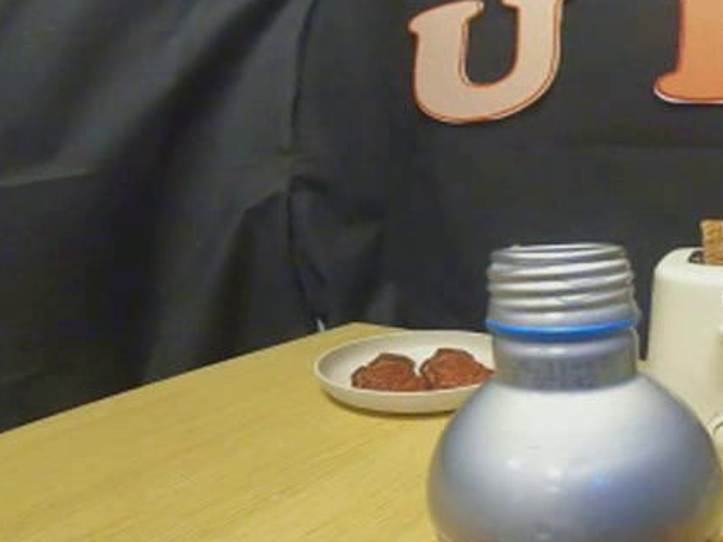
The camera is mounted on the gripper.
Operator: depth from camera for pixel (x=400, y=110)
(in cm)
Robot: I'd say 93.0 centimeters.
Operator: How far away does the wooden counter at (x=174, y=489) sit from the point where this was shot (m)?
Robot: I'd say 0.336 meters.
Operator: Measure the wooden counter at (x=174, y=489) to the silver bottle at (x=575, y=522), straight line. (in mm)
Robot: Somewhere around 321 millimeters.
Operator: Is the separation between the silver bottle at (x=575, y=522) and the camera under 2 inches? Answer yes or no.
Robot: No.
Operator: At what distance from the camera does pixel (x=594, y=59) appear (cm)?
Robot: It's about 67.2 centimeters away.
